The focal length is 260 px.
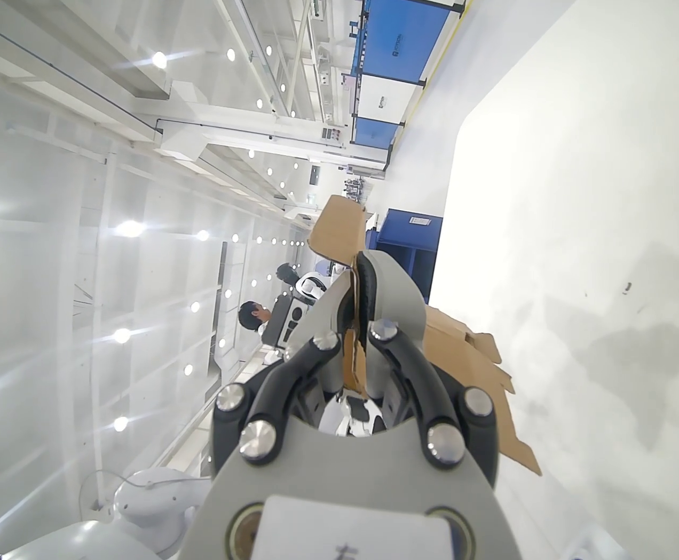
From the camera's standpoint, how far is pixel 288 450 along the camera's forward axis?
0.198 ft

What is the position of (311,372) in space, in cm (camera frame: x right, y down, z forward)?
(-0.7, 2.8, 8.1)

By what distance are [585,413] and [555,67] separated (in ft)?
1.508

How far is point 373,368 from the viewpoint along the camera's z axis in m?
0.090

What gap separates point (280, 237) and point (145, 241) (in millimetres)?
3654

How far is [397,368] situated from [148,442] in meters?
5.653

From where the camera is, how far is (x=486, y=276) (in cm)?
44.1

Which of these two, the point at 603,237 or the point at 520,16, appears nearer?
the point at 603,237

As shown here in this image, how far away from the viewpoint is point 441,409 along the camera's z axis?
0.210ft

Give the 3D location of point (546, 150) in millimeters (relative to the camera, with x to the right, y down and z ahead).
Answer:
(299, -187, 333)

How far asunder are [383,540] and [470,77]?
324.9 cm

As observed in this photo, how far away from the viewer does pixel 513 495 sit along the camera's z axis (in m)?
0.300

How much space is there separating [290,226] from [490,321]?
278.58 inches

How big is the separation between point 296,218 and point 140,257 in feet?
12.868

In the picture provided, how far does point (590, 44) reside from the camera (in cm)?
26.1

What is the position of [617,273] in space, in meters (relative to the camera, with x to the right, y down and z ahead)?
(0.269, -0.006, 0.222)

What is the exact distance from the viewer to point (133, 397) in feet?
12.469

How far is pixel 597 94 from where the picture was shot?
0.838 feet

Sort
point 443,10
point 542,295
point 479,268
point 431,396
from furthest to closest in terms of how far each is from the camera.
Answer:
point 443,10, point 479,268, point 542,295, point 431,396

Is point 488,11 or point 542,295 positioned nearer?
point 542,295

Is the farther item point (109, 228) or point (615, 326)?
point (109, 228)

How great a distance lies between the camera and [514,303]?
35.9 centimetres

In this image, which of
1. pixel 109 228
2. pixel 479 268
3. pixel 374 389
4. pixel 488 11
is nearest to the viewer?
pixel 374 389
